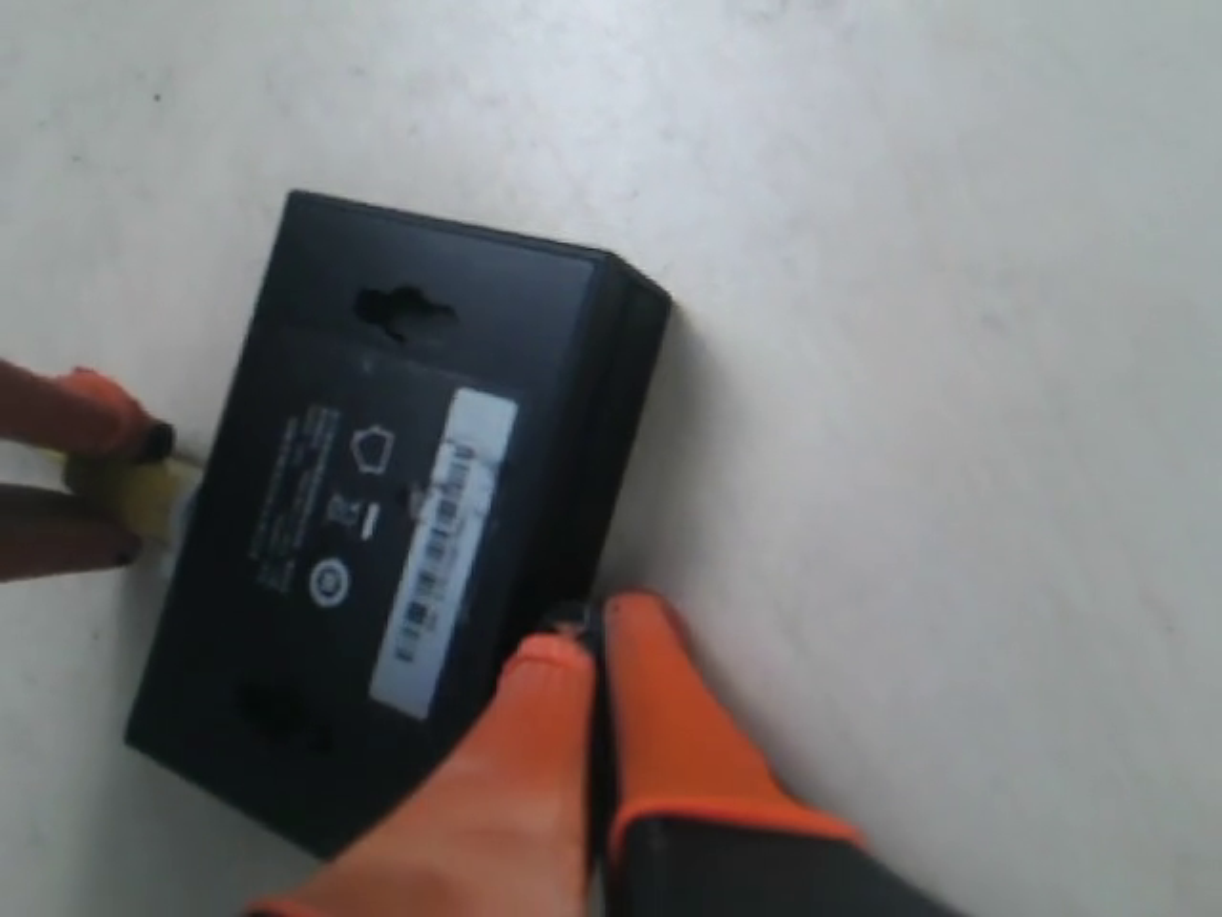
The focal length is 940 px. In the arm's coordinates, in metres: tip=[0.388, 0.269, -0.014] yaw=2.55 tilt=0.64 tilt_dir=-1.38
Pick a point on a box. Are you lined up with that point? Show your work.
Box: pixel (401, 535)
Going straight down, the gripper lands at: (626, 660)
Offset right in the image ≈ -0.018 m
Offset up in the image ≈ 0.017 m
Image right, in the arm's axes = (cos(yaw), sin(yaw)) = (cos(2.55), sin(2.55)) = (-0.830, 0.558)
Image up, in the arm's axes = (-sin(yaw), cos(yaw)) = (-0.558, -0.830)
Move = offset right × image right + offset up × image up = -0.018 × (-0.830, 0.558) + 0.017 × (-0.558, -0.830) = (0.005, -0.024) m
Goal = tip + move = (0.388, 0.269) + (0.005, -0.024) = (0.393, 0.245) m
Distance to move = √(0.005² + (-0.024)²) = 0.025 m
Lined up (within 0.02 m)? 0.025 ≥ 0.02, so no
